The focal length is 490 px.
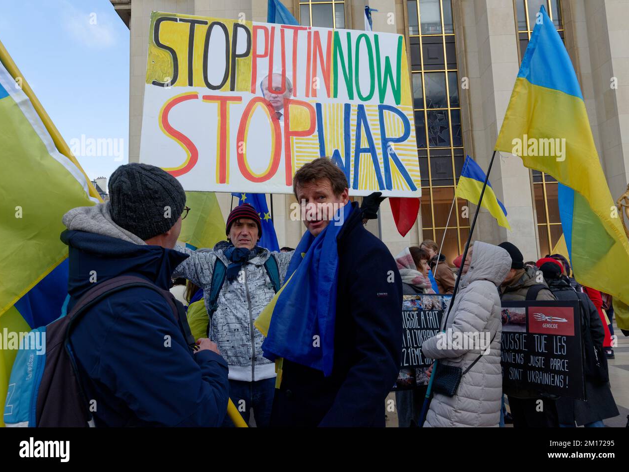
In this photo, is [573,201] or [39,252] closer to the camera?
[39,252]

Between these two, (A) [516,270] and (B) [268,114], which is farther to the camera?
(B) [268,114]

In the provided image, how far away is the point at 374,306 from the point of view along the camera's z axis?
1.93 meters

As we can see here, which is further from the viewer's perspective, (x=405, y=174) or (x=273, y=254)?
(x=405, y=174)

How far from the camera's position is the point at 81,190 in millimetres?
2091

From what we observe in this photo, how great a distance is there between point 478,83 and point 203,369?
60.2 ft

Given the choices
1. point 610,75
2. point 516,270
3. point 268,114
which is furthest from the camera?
point 610,75

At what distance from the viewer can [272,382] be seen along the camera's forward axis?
349 cm

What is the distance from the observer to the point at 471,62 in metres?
18.0

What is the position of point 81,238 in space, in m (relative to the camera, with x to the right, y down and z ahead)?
(-0.76, 0.01, 1.59)

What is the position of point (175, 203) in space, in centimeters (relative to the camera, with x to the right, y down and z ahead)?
(-50, -12, 176)

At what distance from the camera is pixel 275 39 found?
5.49 metres

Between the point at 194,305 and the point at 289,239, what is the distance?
1232cm

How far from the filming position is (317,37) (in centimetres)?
556

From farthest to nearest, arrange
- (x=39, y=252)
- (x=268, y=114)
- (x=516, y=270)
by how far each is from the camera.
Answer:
(x=268, y=114) > (x=516, y=270) > (x=39, y=252)

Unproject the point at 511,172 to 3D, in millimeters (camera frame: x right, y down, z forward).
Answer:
(6393, -2046, 15733)

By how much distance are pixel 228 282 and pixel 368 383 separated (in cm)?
193

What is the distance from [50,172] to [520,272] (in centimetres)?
384

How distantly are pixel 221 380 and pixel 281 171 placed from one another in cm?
343

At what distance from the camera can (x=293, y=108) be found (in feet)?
17.3

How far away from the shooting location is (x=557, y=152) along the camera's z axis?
3783 mm

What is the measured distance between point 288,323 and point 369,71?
419cm

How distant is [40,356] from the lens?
1536 mm
